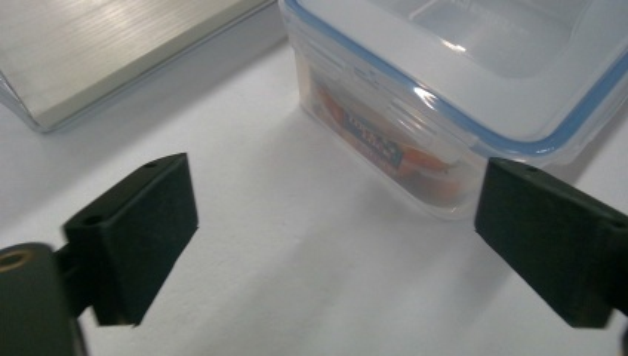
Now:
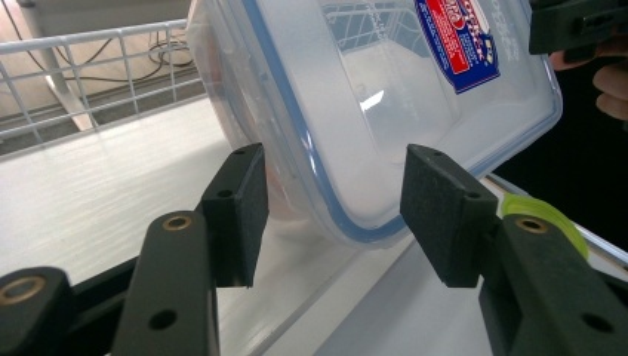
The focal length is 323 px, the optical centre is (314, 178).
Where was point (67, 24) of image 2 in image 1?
out of view
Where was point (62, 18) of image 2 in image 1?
out of view
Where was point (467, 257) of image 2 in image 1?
on the gripper
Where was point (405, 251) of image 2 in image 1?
out of view
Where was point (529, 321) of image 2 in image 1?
on the gripper
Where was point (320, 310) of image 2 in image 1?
out of view
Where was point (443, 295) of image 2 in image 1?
out of view
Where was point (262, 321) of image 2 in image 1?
out of view
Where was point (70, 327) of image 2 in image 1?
on the gripper
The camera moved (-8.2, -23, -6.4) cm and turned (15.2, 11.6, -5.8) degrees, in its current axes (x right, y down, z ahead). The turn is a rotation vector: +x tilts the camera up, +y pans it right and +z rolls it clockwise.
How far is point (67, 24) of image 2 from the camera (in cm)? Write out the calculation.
In image 1: out of view, so can't triangulate
Estimated depth: about 127.1 cm
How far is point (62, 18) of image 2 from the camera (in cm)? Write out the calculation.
In image 1: out of view, so can't triangulate
Estimated depth: about 124.9 cm
